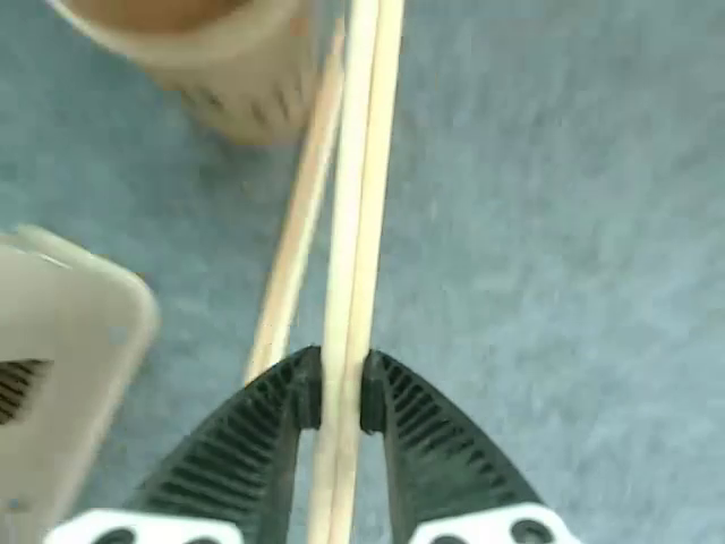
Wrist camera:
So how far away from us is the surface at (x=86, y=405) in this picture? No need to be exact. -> 21 centimetres
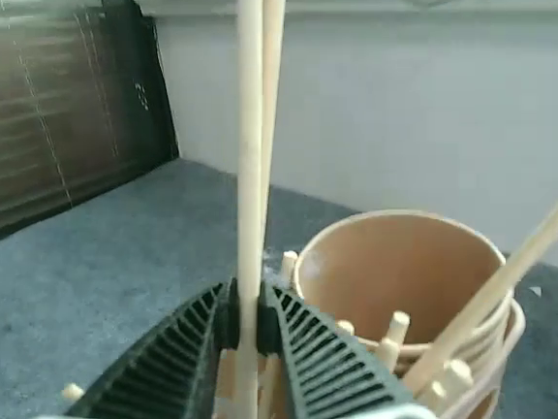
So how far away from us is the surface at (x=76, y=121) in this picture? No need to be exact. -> 66 centimetres
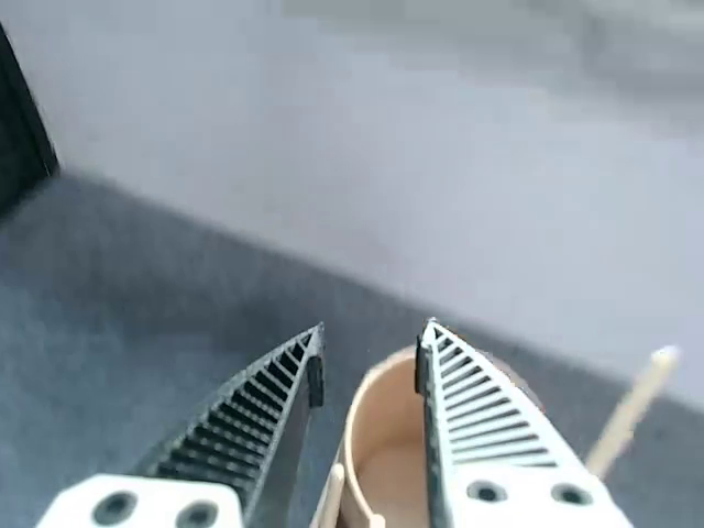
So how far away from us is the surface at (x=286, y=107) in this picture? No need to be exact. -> 39 centimetres
